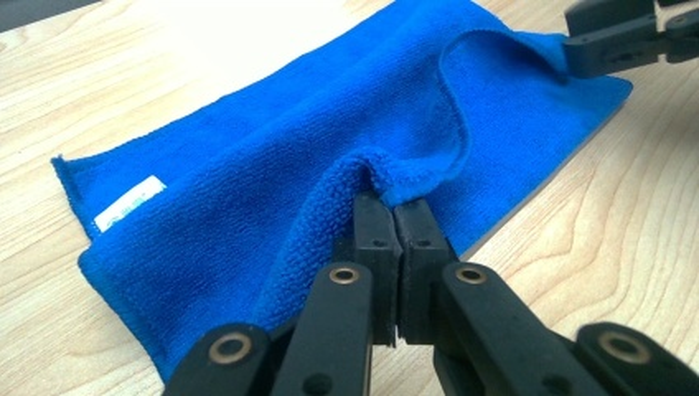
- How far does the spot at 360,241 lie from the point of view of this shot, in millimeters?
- 81 millimeters
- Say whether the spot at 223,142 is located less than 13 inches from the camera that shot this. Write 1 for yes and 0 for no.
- 1
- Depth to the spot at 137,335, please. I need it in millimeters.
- 119 millimeters
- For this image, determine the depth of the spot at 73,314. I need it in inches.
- 5.8 inches
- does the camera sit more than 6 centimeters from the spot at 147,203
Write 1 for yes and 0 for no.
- 1
